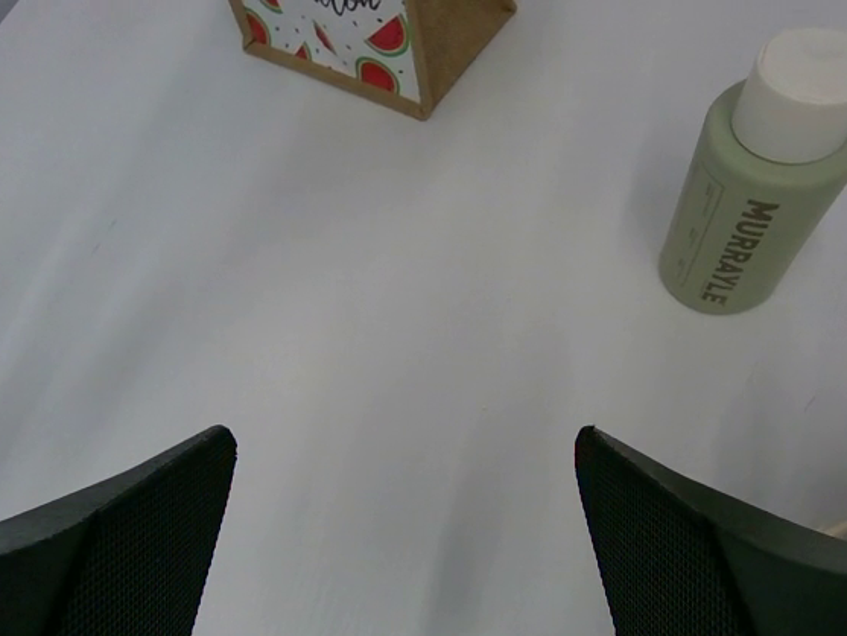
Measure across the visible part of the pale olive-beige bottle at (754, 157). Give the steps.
Real span ≈ 6.9 cm
Opposite edges: (705, 123), (827, 209)
Span in the image = √((827 − 705)² + (209 − 123)²) = 149 px
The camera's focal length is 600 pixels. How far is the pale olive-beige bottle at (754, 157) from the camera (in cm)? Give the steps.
Depth = focal length × real span ÷ span in the image = 600 × 6.9 ÷ 149 = 27.8 cm
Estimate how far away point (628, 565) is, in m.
0.114
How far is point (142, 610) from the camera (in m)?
0.101
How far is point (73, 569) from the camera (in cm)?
8.1
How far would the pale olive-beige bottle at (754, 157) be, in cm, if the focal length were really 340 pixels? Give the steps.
Depth = focal length × real span ÷ span in the image = 340 × 6.9 ÷ 149 = 15.7 cm
